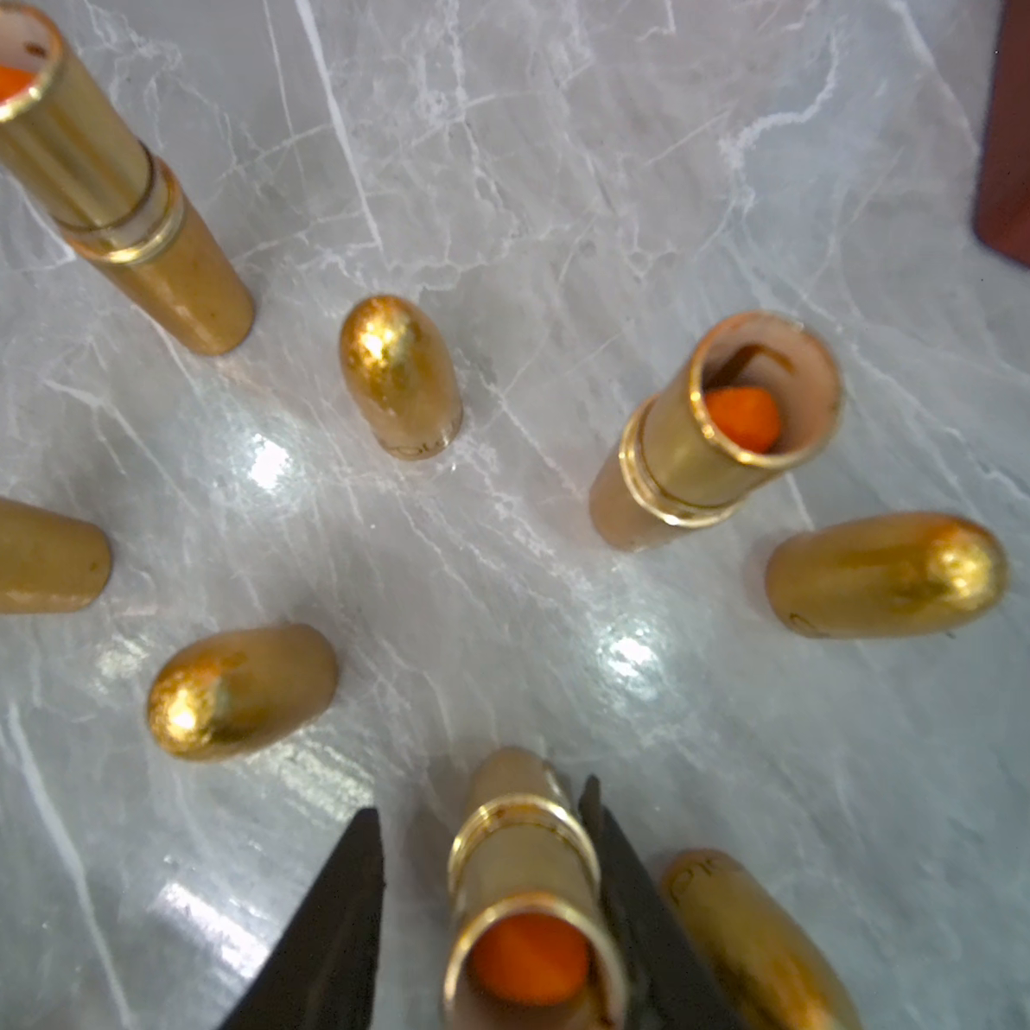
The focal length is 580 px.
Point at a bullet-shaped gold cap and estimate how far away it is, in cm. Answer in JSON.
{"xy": [244, 685], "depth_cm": 8.3}
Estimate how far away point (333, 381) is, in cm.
12.5
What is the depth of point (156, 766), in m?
0.112
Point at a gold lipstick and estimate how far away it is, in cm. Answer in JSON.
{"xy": [48, 127], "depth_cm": 7.4}
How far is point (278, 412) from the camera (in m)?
0.124
